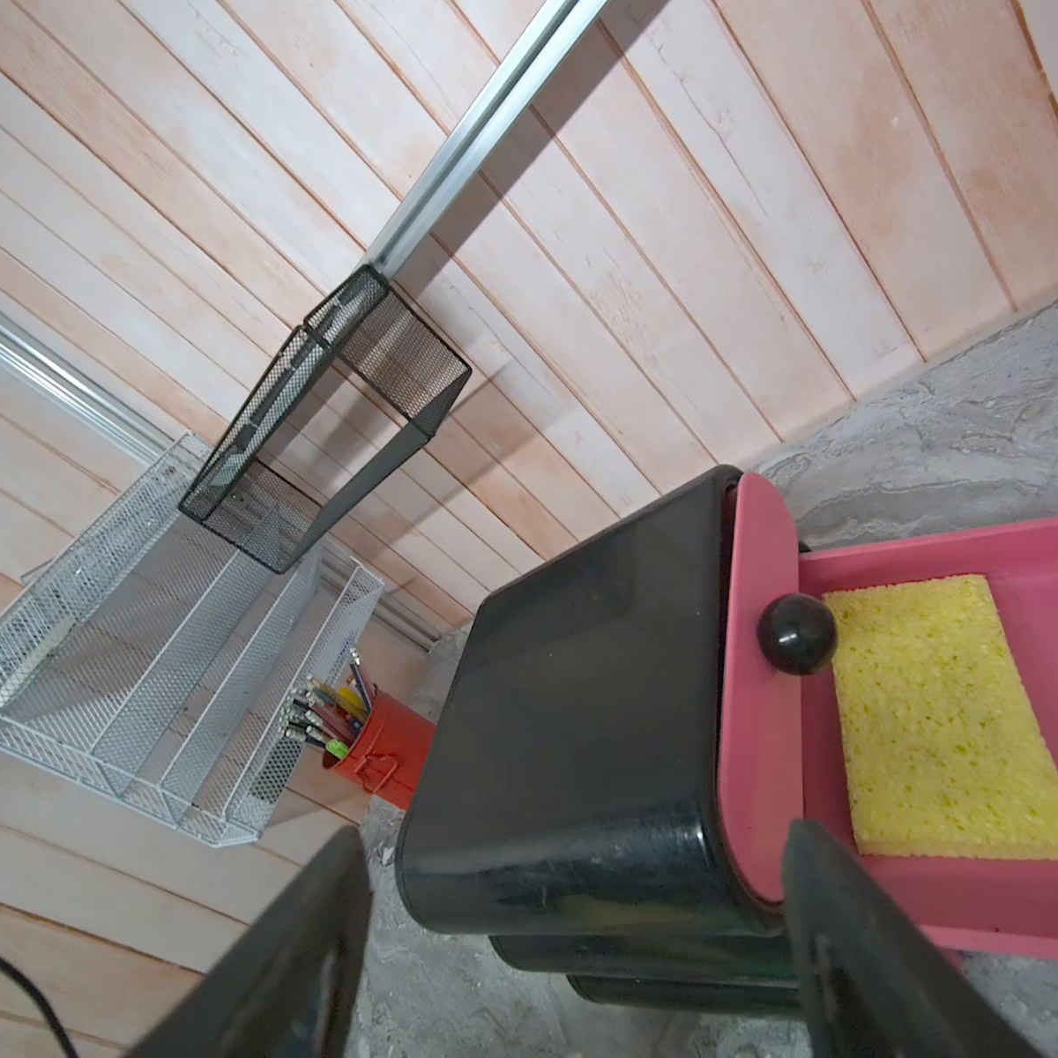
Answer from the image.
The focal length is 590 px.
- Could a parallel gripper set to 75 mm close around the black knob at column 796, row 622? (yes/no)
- Yes
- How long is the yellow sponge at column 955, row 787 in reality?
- ~122 mm
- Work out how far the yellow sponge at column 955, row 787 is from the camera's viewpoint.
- ~240 mm
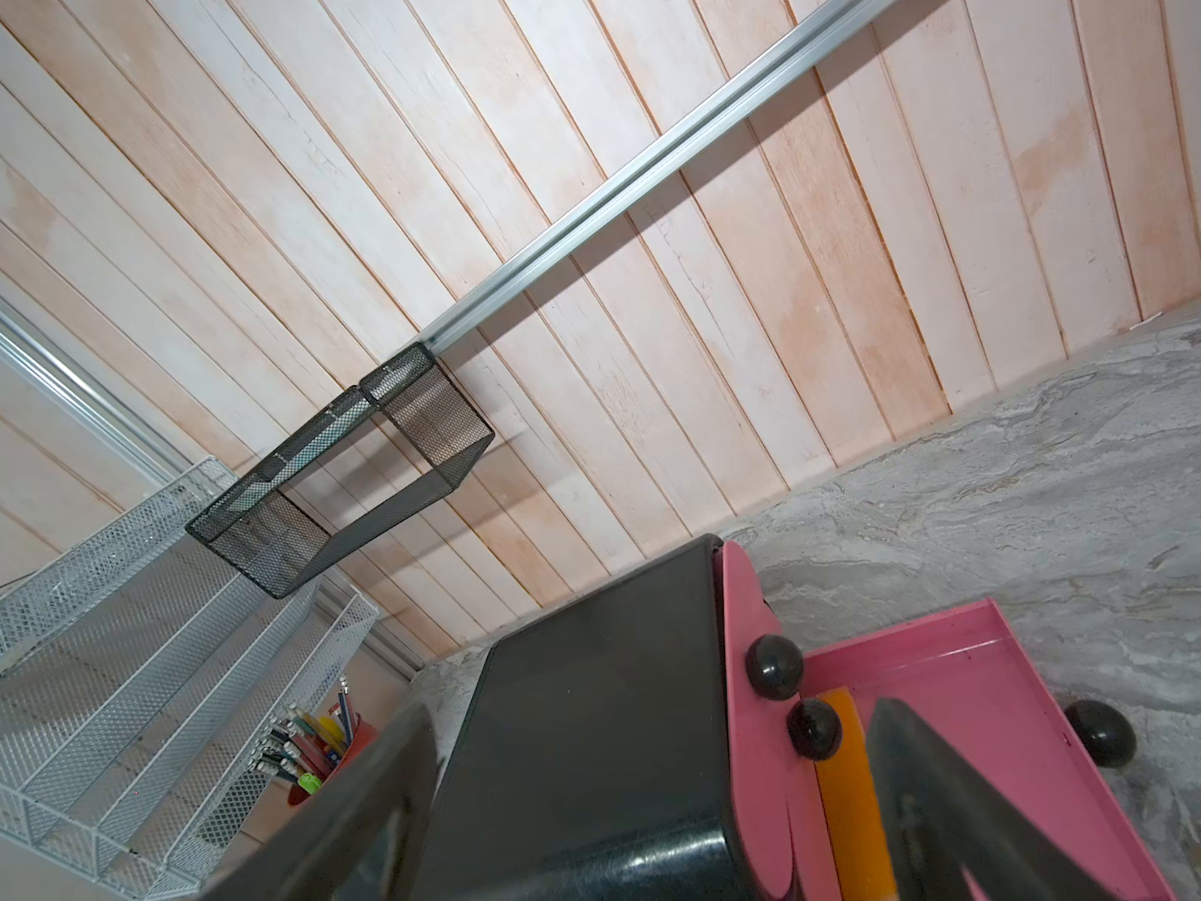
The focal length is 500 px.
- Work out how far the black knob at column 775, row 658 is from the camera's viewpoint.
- ~267 mm
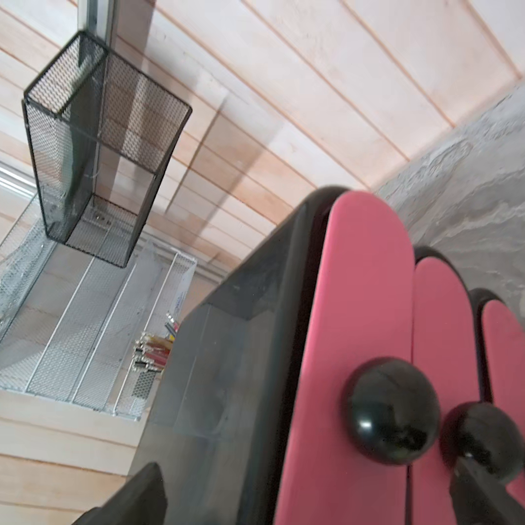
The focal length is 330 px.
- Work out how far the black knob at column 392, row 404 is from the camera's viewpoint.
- ~99 mm
